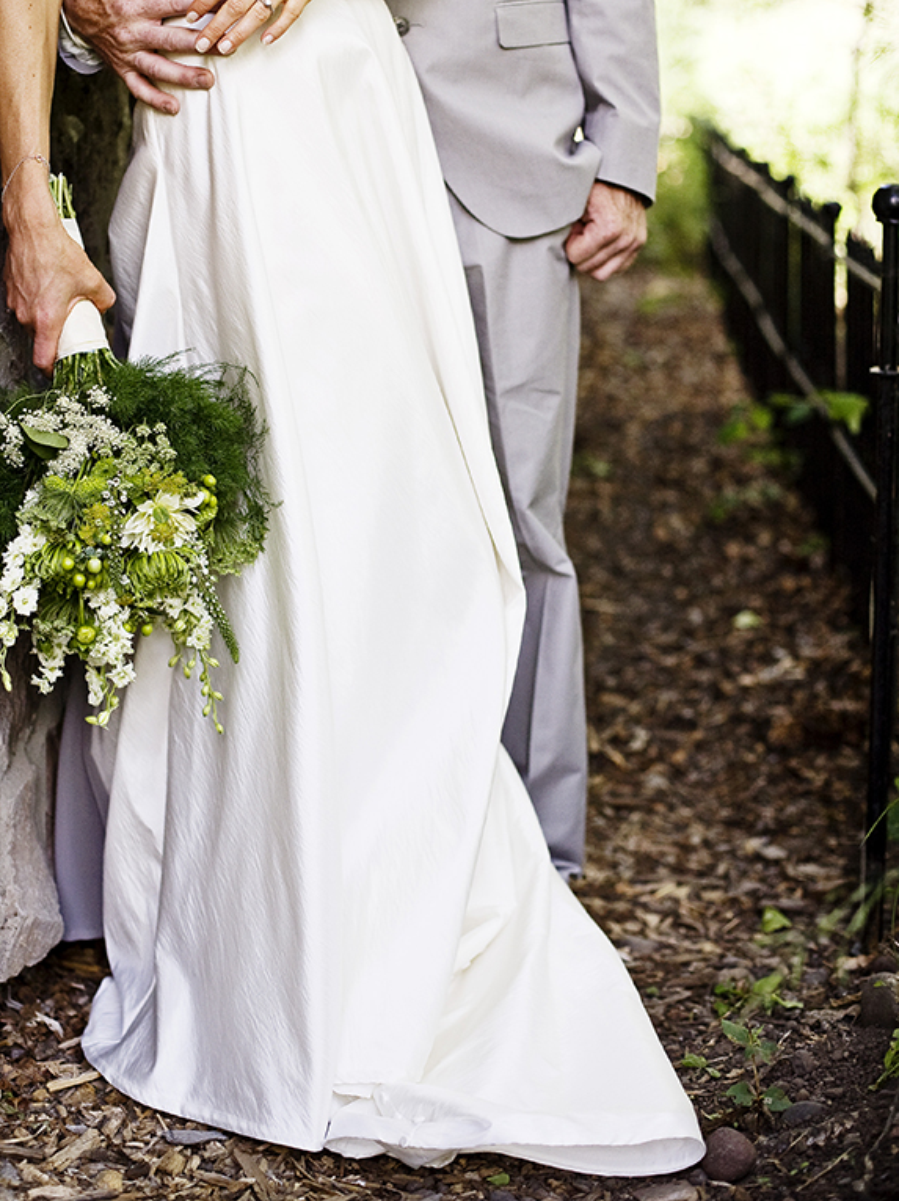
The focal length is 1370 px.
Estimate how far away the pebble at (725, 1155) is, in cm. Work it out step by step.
Endpoints: (729, 1127), (729, 1182)
Actual span ≈ 7.9 cm
Span in the image = 1182 − 1127 = 55 px
Distance = focal length × actual span / span in the image = 1370 × 7.9 / 55 = 196.8 cm
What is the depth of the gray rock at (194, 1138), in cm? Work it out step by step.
Endpoints: (161, 1137), (227, 1137)
Actual span ≈ 9.8 cm
Span in the image = 227 − 161 = 66 px
Distance = focal length × actual span / span in the image = 1370 × 9.8 / 66 = 203.4 cm
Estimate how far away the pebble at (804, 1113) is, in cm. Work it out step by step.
Endpoints: (781, 1118), (826, 1107)
Actual span ≈ 6.9 cm
Span in the image = √((826 − 781)² + (1118 − 1107)²) = 46 px
Distance = focal length × actual span / span in the image = 1370 × 6.9 / 46 = 205.5 cm
